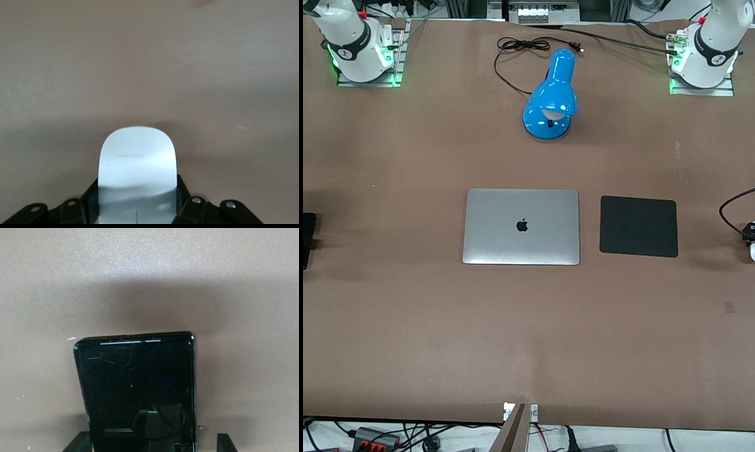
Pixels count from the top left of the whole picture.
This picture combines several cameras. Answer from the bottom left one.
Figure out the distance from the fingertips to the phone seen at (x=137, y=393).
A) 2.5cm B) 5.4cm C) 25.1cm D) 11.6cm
B)
